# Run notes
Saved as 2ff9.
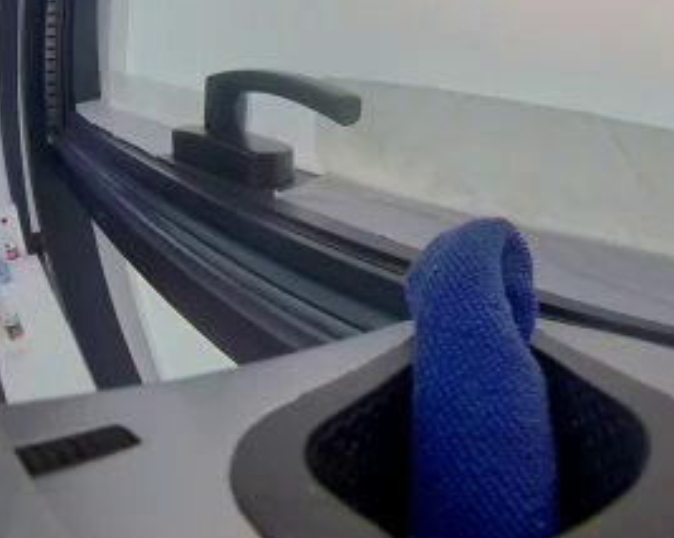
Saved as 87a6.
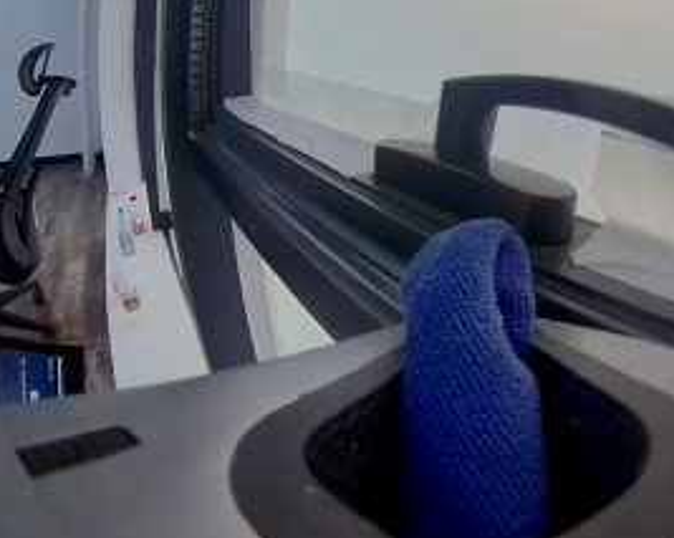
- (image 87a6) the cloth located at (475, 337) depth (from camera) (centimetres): 7.2
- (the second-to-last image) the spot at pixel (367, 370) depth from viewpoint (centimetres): 9.3
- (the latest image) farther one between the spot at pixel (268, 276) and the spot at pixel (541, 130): spot at pixel (268, 276)
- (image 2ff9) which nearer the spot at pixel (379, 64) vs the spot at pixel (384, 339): spot at pixel (384, 339)
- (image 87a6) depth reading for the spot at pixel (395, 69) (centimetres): 22.7
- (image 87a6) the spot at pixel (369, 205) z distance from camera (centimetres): 18.8
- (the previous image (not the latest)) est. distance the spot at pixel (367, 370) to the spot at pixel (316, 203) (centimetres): 12.2
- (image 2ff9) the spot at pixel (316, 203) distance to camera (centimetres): 20.0
